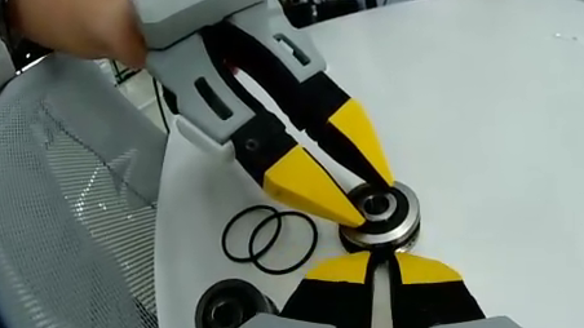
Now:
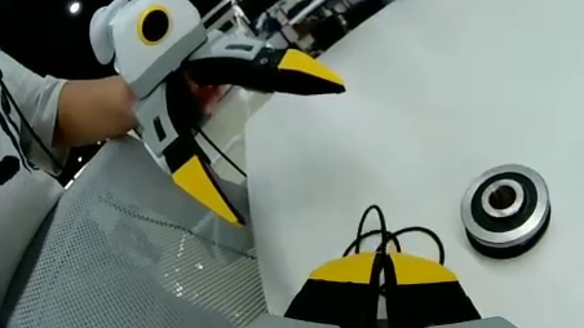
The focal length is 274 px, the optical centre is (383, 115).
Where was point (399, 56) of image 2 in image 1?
[346, 61]
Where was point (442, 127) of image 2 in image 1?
hidden
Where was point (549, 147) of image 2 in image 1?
[441, 181]
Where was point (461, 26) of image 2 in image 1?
[412, 53]
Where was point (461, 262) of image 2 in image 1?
[328, 253]
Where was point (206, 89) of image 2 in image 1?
moved
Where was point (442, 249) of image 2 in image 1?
[315, 237]
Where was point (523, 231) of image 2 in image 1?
[386, 240]
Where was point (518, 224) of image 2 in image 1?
[383, 232]
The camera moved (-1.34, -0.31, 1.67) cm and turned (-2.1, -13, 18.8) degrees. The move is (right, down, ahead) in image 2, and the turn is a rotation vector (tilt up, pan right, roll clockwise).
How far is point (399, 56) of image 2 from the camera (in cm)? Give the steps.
In image 1: (346, 61)
Lens distortion: small
Without the rotation = (346, 61) rotated by (2.1, 13, -18.8) degrees = (390, 56)
Disparity in x = 390 - 399 = -9 px, too small to triangulate
Estimated depth: about 34.3 cm
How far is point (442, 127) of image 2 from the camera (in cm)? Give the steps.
In image 1: hidden, so can't triangulate
Estimated depth: about 20.0 cm
